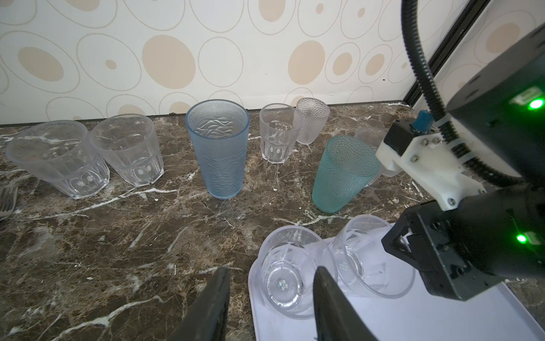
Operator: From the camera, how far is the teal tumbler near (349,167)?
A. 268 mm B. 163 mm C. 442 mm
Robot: A. 268 mm
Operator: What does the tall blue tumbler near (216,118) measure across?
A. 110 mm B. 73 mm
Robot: B. 73 mm
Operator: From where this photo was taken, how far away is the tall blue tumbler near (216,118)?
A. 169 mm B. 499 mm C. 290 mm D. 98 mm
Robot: C. 290 mm
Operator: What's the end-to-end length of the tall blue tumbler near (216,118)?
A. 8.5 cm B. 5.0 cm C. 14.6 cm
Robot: C. 14.6 cm
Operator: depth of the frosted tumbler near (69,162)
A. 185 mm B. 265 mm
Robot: B. 265 mm
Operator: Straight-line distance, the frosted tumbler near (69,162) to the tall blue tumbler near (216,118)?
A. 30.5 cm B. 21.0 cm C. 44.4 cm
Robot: B. 21.0 cm
